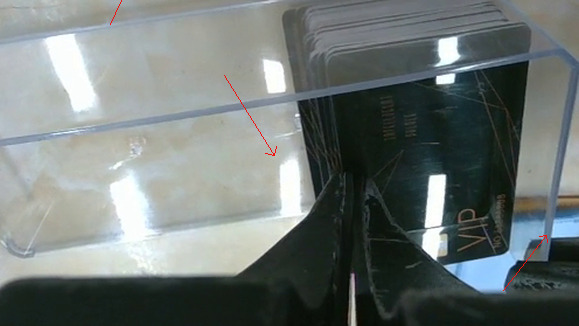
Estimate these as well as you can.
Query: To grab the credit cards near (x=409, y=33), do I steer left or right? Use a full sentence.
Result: In the photo, the credit cards near (x=409, y=33) is found to the right of the gripper.
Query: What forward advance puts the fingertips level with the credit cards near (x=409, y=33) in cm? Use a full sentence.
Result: Along the tool axis, the credit cards near (x=409, y=33) sits beyond the tool tip by 2.3 cm.
